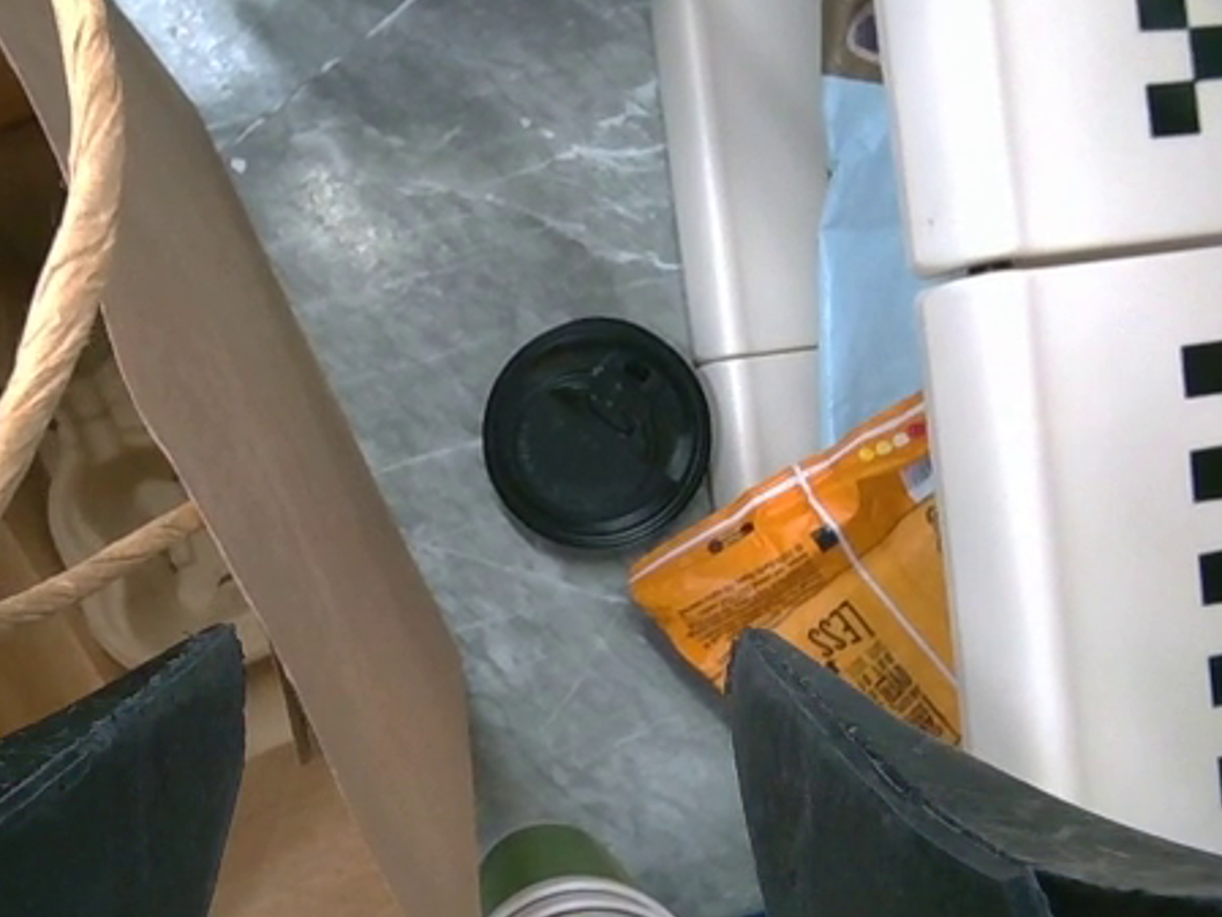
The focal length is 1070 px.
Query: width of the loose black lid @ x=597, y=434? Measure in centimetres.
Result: 9.4 cm.
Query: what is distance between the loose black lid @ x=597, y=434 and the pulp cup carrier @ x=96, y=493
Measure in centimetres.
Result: 19.8 cm.
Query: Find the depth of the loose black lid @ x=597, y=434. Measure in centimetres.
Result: 44.1 cm.
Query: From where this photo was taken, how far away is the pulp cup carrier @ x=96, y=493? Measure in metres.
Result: 0.410 m.
